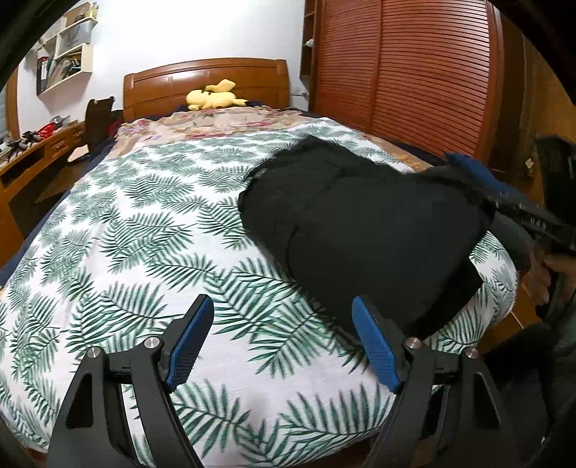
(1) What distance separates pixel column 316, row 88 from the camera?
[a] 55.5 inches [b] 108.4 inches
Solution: [a] 55.5 inches
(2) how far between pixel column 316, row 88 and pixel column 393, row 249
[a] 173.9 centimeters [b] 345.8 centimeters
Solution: [a] 173.9 centimeters
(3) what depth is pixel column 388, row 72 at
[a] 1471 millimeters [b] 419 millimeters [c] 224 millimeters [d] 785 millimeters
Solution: [d] 785 millimeters
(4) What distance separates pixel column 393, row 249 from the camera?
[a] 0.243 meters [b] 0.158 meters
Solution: [b] 0.158 meters
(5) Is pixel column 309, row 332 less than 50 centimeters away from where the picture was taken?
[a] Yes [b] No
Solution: [a] Yes
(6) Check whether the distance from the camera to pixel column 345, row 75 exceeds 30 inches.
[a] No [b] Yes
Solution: [b] Yes
